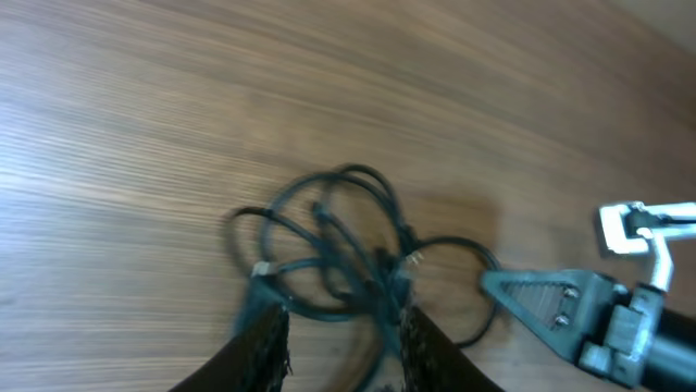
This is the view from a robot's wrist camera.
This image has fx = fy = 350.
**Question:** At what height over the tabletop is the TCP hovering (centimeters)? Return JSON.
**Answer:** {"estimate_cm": 15.9}

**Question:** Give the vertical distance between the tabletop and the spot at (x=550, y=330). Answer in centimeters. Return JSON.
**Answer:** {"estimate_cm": 6.9}

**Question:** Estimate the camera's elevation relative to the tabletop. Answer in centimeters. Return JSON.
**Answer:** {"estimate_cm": 25.1}

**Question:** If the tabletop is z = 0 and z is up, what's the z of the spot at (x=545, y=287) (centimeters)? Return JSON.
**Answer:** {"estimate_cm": 6.2}

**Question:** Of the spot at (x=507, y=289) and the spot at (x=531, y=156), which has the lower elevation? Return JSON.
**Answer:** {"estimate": "spot at (x=531, y=156)"}

